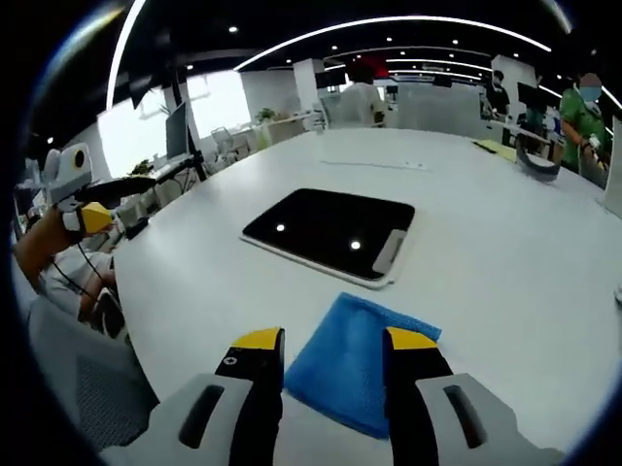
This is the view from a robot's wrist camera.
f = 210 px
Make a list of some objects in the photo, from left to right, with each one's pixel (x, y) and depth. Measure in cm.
- computer monitor: [177, 130]; 61.7 cm
- gray mesh chair: [225, 144]; 333.3 cm
- green potted plant: [266, 114]; 356.5 cm
- gray mesh chair: [329, 104]; 167.1 cm
- computer monitor: [332, 78]; 293.1 cm
- blue cloth: [338, 374]; 10.7 cm
- black tablet: [362, 237]; 24.8 cm

